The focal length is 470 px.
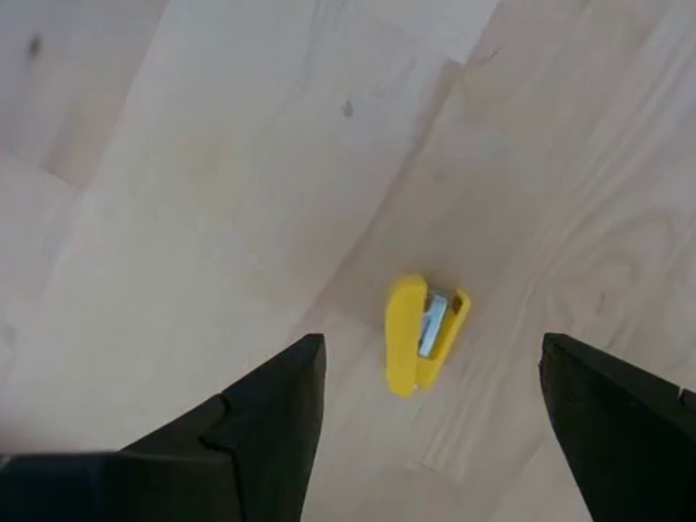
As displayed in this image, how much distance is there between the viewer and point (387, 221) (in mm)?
156

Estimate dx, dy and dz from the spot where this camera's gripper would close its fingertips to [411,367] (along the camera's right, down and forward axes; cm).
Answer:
(0.2, 1.4, 4.1)

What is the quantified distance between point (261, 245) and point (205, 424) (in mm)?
98

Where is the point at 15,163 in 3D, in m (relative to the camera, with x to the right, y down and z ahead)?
(-0.109, -0.032, 0.163)

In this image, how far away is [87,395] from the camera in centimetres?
17.5

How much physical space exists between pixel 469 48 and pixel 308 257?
8.5 centimetres

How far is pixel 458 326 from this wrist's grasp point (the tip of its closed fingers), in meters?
0.043

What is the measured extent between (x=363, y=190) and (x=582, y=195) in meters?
0.072

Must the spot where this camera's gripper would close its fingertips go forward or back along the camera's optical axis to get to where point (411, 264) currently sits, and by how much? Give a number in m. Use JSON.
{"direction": "forward", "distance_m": 0.050}

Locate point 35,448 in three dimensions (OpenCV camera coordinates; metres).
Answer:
(-0.115, 0.069, 0.180)

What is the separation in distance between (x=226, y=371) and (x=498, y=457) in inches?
4.06

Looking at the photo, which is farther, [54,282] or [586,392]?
[54,282]

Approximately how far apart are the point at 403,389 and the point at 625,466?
0.278ft

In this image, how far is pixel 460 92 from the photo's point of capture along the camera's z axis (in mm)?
148

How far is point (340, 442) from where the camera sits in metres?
0.171

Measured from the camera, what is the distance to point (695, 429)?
2.31 inches

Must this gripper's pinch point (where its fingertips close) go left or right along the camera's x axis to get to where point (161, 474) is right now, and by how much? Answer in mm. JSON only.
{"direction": "left", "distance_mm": 36}

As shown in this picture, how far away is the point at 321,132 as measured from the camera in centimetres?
15.4

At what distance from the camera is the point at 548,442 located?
0.541 ft

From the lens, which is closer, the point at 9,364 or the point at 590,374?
the point at 590,374

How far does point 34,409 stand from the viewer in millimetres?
178

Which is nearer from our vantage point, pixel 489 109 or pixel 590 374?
pixel 590 374

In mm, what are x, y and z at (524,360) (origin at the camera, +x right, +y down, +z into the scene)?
(62, 35, 160)

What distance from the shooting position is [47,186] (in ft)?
0.537

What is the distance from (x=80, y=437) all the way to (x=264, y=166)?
0.121 m

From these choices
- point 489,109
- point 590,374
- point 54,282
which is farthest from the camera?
point 54,282

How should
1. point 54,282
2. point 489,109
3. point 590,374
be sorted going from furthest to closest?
point 54,282
point 489,109
point 590,374
